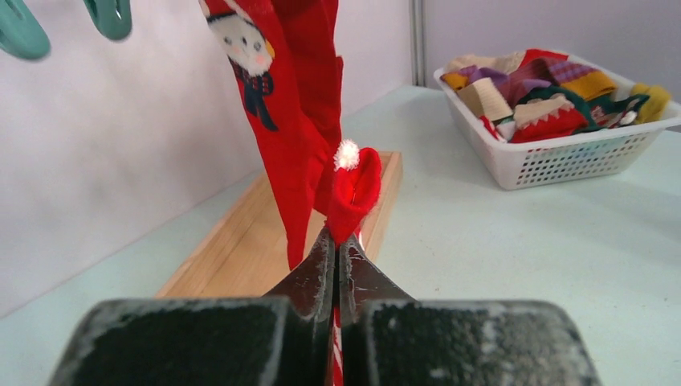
Relative to the camera, is the spot at (427, 15) farther off than the spot at (436, 254)?
Answer: Yes
Let me know the depth of the spot at (178, 80).
Answer: 553 mm
Depth estimate for the spot at (152, 96), please.
Answer: 534 mm
How far into the scene is the spot at (356, 62), counting from the camera?
Answer: 815 mm
Quick sanity check: the spot at (465, 186) more than 300 mm out from the camera?
Answer: Yes
what depth is the spot at (429, 88) at
Answer: 911 mm
how far the spot at (152, 96) from the spot at (356, 62)
Answer: 462 mm
